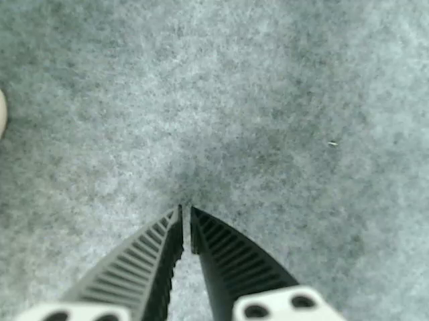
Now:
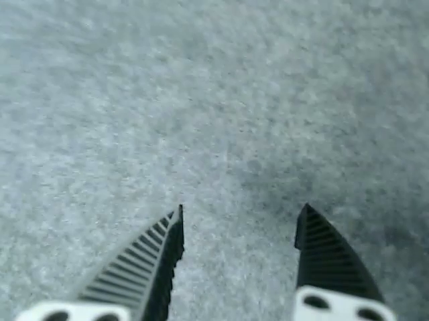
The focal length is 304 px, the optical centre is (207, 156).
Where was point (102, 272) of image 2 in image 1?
on the gripper
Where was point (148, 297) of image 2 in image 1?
on the gripper
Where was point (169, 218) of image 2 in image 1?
on the gripper
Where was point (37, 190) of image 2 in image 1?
out of view
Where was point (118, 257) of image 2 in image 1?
on the gripper
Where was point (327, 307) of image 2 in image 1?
on the gripper
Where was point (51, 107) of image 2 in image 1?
out of view
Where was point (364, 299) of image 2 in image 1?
on the gripper
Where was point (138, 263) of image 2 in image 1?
on the gripper
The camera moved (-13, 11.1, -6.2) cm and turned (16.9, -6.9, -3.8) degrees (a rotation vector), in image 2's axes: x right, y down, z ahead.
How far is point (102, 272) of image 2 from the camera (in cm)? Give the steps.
Same point in image 1: it moves with the camera, so can't triangulate
Depth by eye ≈ 8.8 cm
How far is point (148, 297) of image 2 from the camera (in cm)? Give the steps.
Same point in image 1: it moves with the camera, so can't triangulate
Depth by eye ≈ 7.9 cm
